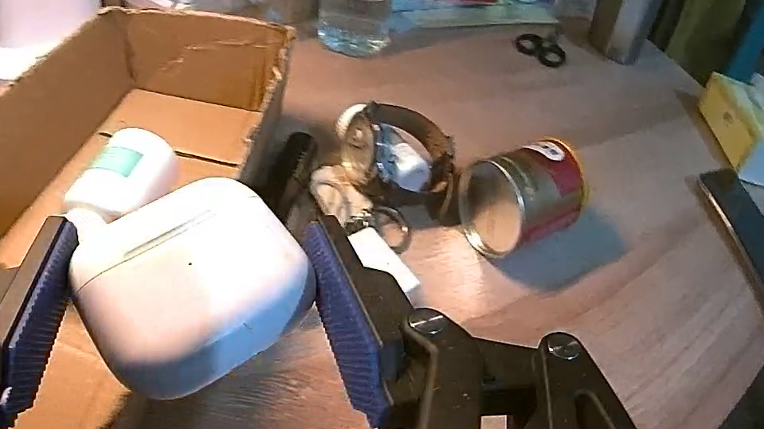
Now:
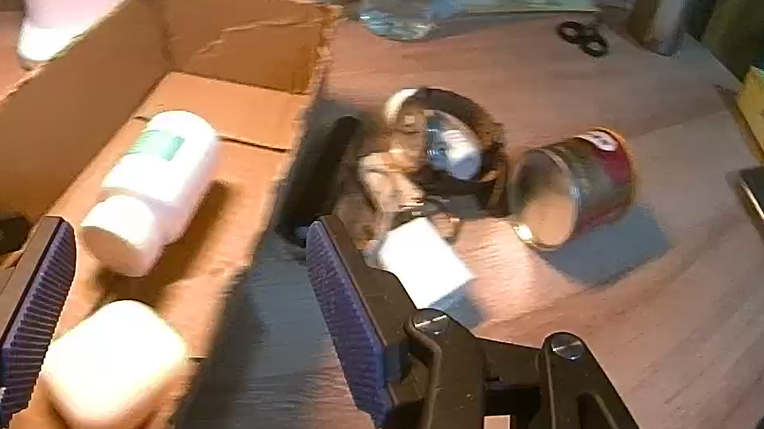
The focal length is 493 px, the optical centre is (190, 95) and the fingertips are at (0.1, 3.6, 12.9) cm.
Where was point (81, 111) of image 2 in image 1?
[45, 128]
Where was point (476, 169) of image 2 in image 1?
[426, 180]
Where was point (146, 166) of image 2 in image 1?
[106, 180]
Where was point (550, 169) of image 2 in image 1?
[498, 180]
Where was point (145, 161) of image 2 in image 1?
[105, 175]
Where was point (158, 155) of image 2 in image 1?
[118, 170]
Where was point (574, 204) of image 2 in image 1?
[521, 213]
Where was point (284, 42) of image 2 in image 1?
[239, 61]
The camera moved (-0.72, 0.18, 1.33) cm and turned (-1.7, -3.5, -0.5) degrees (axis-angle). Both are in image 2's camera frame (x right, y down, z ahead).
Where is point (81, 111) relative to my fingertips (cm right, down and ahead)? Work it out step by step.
Match in image 1: (45, 128)
Lens distortion: small
With the camera's turn undone = (45, 128) rotated by (1.7, 3.5, 0.5) degrees = (77, 112)
Parallax in x = 77 - 81 = -4 px, too small to triangulate
Depth ≈ 26.6 cm
Right of the camera = (x - centre x) · depth / focal length = (81 - 190) · 26.6 / 493 = -5.9 cm
Down from the camera = (y - centre y) · depth / focal length = (111 - 95) · 26.6 / 493 = 0.9 cm
Offset = (right, down, depth) - fingertips = (-5.9, 0.9, 26.6) - (0.1, 3.6, 12.9) = (-6.0, -2.7, 13.7) cm
Between the fingers? no
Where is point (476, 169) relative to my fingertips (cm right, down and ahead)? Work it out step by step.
Match in image 1: (426, 180)
Lens distortion: too large to triangulate
Depth ≈ 23.8 cm
Right of the camera ≈ 15.9 cm
Down from the camera ≈ 4.1 cm
Offset = (right, down, depth) - fingertips = (15.9, 4.1, 23.8) - (0.1, 3.6, 12.9) = (15.8, 0.5, 10.9) cm
Between the fingers? no
